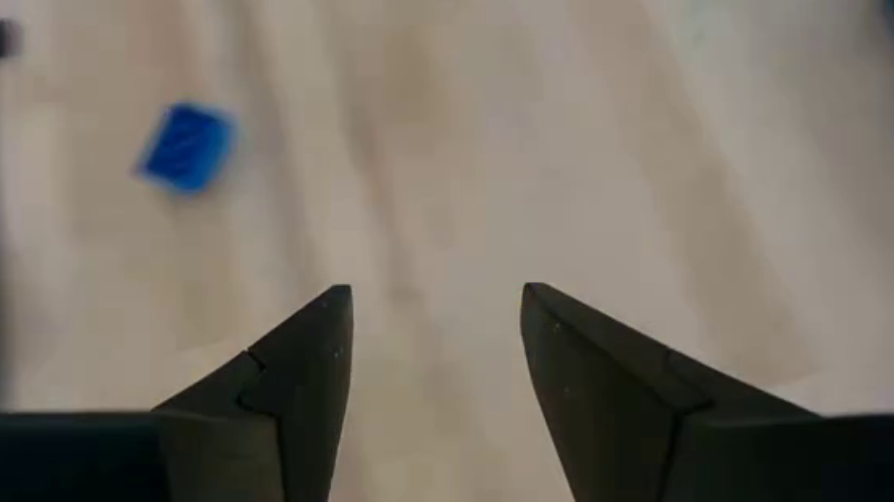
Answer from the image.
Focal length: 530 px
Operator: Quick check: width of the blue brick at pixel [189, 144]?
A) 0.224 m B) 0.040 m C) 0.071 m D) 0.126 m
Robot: B
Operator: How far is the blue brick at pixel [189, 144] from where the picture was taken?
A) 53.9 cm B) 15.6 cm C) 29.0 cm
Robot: C
